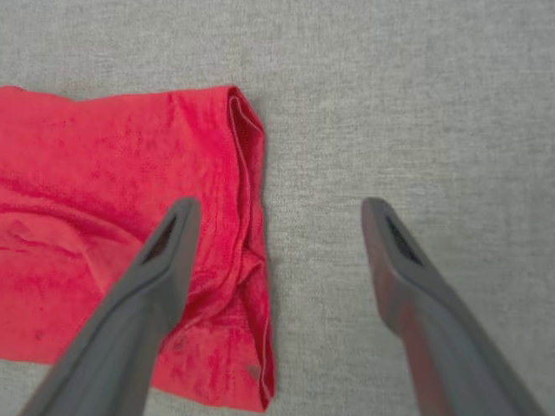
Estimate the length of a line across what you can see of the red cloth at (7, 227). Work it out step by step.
True span: about 14.1 cm
Opposite edges: (6, 357), (9, 87)
Span in pixels = sqrt((9 - 6)^2 + (357 - 87)^2) = 270 px
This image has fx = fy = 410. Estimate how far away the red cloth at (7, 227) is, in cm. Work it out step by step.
Distance from the camera = focal length * true span / span in pixels = 410 * 14.1 / 270 = 21.4 cm
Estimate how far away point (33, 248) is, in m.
0.205
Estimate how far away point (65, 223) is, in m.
0.194
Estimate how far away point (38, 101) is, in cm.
20.7
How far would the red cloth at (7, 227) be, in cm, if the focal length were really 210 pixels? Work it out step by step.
Distance from the camera = focal length * true span / span in pixels = 210 * 14.1 / 270 = 11.0 cm
